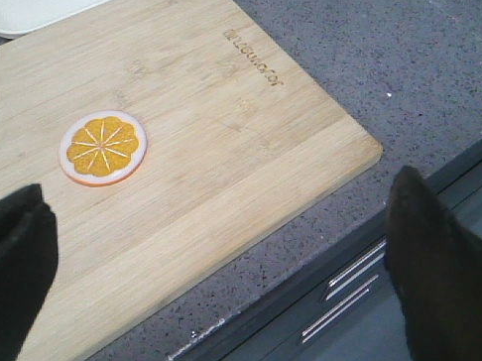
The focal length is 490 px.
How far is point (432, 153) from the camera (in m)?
0.34
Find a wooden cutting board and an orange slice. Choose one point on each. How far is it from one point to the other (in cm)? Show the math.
Wooden cutting board: pixel (154, 150), depth ~ 32.9 cm
Orange slice: pixel (103, 149), depth ~ 32.5 cm
Offset across the image ~ 3.3 cm
Depth offset = 32.9 - 32.5 = 0.4 cm
Straight-line distance = sqrt(offset across the image**2 + depth offset**2) = sqrt(3.3**2 + 0.4**2) = 3.3 cm
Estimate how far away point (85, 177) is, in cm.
31.2
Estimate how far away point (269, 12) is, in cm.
42.7
